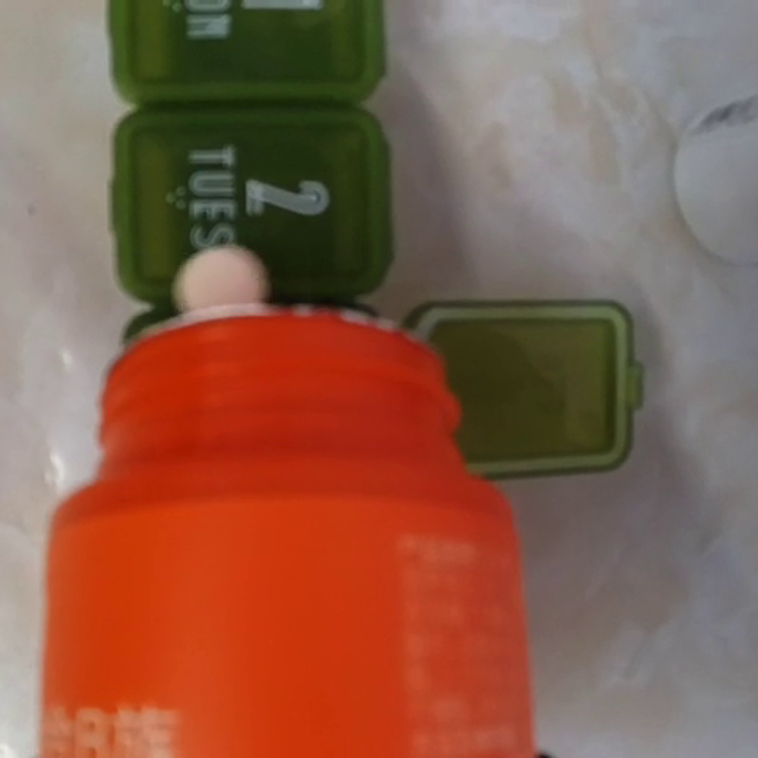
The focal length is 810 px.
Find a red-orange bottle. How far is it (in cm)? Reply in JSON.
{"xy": [286, 564], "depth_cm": 6.2}
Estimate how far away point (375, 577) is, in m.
0.063
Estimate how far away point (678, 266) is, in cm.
14.9
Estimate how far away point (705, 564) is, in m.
0.155
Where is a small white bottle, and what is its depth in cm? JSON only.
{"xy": [731, 177], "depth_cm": 12.9}
